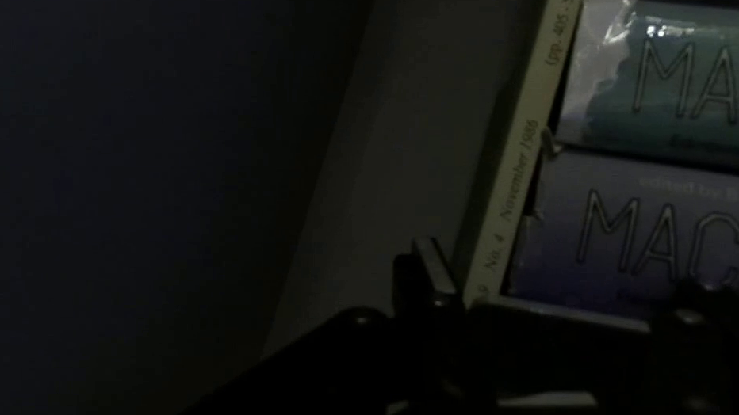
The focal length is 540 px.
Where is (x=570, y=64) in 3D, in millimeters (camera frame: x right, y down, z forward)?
(53, -38, 147)

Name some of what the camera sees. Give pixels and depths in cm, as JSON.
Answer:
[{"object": "standing books", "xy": [720, 84], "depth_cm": 14.0}, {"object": "thin book", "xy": [521, 163], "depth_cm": 14.9}]

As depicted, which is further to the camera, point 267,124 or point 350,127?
point 350,127

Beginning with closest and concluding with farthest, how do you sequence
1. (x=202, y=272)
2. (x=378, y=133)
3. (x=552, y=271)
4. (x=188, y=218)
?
(x=552, y=271), (x=188, y=218), (x=202, y=272), (x=378, y=133)

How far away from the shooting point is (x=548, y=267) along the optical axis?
0.145 meters

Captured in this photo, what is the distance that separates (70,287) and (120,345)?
0.123 feet

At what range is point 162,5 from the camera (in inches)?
5.30

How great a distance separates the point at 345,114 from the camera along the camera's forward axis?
324 millimetres

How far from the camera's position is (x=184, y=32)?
147 millimetres

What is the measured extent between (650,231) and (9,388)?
0.521ft

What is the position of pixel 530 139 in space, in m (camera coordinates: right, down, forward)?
(0.043, -0.018, 0.149)

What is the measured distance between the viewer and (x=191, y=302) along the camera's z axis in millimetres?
200

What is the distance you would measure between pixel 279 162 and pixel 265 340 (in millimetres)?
121

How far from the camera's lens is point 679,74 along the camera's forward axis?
14.1cm

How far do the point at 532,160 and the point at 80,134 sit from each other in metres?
0.113

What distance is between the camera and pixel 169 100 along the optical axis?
149mm

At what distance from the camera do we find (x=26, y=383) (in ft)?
0.412

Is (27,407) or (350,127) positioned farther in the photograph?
(350,127)
